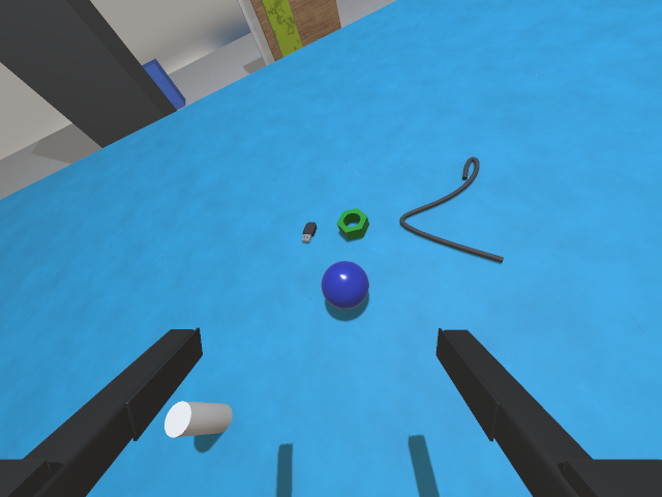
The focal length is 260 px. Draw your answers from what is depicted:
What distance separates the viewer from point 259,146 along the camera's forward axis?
576 mm

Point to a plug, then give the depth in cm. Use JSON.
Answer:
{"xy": [308, 231], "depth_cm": 39.4}

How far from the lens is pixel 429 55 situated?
57.8 cm

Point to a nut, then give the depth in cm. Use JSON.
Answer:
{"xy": [351, 218], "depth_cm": 38.4}

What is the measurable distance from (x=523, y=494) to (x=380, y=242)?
0.876 ft

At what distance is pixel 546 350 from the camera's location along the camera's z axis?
9.66 inches

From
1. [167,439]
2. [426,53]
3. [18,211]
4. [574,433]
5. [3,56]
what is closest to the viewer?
[574,433]

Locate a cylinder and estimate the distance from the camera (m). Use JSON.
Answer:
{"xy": [198, 418], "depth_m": 0.247}

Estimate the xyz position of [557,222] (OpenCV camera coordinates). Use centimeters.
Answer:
(26.7, -3.1, 30.6)

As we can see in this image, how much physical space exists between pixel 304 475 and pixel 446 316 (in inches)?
8.33

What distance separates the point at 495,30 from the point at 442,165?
1.366ft

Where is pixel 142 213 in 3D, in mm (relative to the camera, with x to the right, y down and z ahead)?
(-411, -76, 564)

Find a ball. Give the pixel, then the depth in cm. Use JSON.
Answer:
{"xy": [344, 285], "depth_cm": 28.0}

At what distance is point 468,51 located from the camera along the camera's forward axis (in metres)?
0.545

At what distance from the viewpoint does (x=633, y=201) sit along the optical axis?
0.966ft

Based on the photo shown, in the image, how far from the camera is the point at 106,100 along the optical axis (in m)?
1.714

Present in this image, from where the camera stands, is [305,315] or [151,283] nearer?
[305,315]

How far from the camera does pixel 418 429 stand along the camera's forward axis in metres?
0.241

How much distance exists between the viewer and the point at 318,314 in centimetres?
32.8

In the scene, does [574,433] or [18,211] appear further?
[18,211]

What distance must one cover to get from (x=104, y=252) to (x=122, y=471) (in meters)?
0.406
